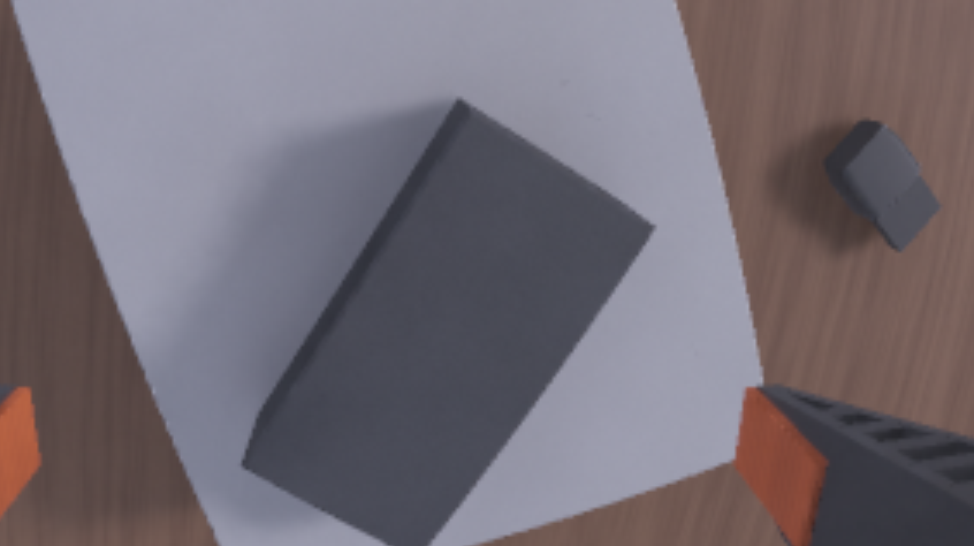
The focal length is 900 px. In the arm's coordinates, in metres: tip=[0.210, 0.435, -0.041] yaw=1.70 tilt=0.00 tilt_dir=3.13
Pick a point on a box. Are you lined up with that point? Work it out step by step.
Box: at (443, 333)
Where the gripper would land: (387, 327)
Error right in the picture ~ 0.010 m
Error up in the picture ~ -0.001 m
Picture right, in the arm's axes = (cos(yaw), sin(yaw)) = (cos(1.70), sin(1.70)) = (-0.129, 0.992)
Picture up, in the arm's axes = (-sin(yaw), cos(yaw)) = (-0.992, -0.129)
Move = error right * picture right + error up * picture up = 0.010 * (-0.129, 0.992) + (-0.001) * (-0.992, -0.129) = (0.000, 0.010) m
Goal = tip + move = (0.210, 0.435) + (0.000, 0.010) = (0.210, 0.445) m
Distance to move = sqrt(0.000**2 + 0.010**2) = 0.010 m
Lined up (within 0.02 m)? 0.010 < 0.02, so yes
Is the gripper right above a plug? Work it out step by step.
Plug: at (882, 181)
Where the gripper would land: (387, 327)
Error right in the picture ~ 0.135 m
Error up in the picture ~ 0.015 m
Picture right, in the arm's axes = (cos(yaw), sin(yaw)) = (cos(1.70), sin(1.70)) = (-0.129, 0.992)
Picture up, in the arm's axes = (-sin(yaw), cos(yaw)) = (-0.992, -0.129)
Move = error right * picture right + error up * picture up = 0.135 * (-0.129, 0.992) + 0.015 * (-0.992, -0.129) = (-0.032, 0.132) m
Goal = tip + move = (0.210, 0.435) + (-0.032, 0.132) = (0.178, 0.567) m
Distance to move = sqrt((-0.032)**2 + 0.132**2) = 0.136 m
Lined up (within 0.02 m)? 0.136 >= 0.02, so no
